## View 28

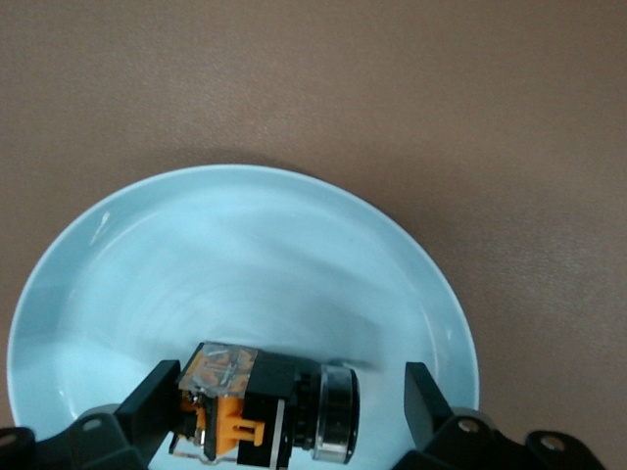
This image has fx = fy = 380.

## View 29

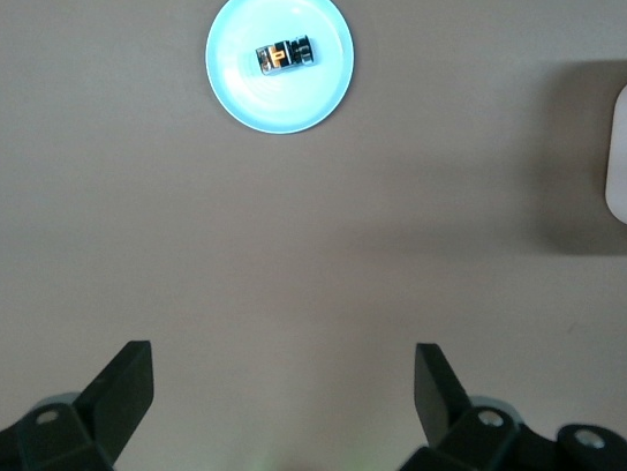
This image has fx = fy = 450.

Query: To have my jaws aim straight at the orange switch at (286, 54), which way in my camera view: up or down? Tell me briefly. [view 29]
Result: Up in the wrist-cam view.
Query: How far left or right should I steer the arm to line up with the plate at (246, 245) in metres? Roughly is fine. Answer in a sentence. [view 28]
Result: My estimate is 0.02 m left.
